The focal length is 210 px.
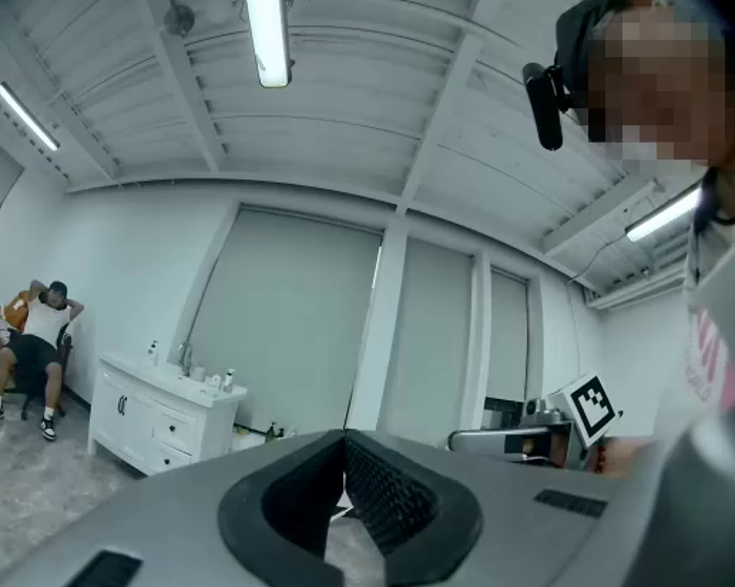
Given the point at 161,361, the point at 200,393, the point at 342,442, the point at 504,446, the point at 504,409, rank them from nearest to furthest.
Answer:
the point at 342,442 → the point at 504,446 → the point at 200,393 → the point at 161,361 → the point at 504,409

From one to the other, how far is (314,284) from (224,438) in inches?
56.06

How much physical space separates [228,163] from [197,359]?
200.0cm

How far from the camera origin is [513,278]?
2404mm

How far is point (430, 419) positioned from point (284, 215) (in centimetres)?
240.5

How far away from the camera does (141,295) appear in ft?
4.496

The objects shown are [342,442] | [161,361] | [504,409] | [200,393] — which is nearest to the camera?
[342,442]

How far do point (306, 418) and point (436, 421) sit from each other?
3.605 feet

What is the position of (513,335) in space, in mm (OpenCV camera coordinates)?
(1610, 418, 2138)

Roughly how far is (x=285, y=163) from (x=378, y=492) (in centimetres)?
244.7

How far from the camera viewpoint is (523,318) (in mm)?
2250

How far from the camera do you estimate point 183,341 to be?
1.435 meters

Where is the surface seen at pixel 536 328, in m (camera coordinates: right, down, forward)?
(1.941, 0.343, 2.158)

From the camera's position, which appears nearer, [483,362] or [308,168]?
[483,362]

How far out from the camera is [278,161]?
1899 millimetres

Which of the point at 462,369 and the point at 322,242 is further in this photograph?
the point at 322,242

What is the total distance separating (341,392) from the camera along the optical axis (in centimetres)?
160.8

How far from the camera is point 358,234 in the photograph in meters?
2.177

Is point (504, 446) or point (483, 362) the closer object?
point (504, 446)

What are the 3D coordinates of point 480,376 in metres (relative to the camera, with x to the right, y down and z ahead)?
(0.988, 0.687, 1.679)

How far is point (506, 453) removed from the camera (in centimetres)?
16.5

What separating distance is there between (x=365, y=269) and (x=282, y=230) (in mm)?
925

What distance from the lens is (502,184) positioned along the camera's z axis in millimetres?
1776
